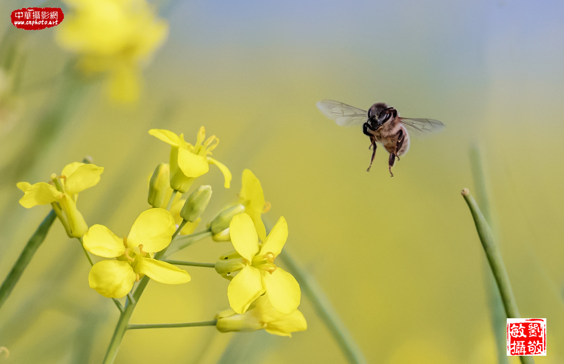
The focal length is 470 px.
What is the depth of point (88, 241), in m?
0.071
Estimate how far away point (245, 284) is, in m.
0.076
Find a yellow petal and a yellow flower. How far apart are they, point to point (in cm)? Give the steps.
Yellow petal: at (162, 271), depth ≈ 7.1 cm
Yellow flower: at (133, 254), depth ≈ 7.6 cm
Offset in the image plane ≈ 0.6 cm
Depth offset = 7.6 - 7.1 = 0.5 cm
Straight-line distance = √(offset in the image plane² + depth offset²) = √(0.6² + 0.5²) = 0.8 cm
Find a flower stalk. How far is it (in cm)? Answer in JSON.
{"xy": [172, 325], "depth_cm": 7.9}
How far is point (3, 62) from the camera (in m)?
0.118
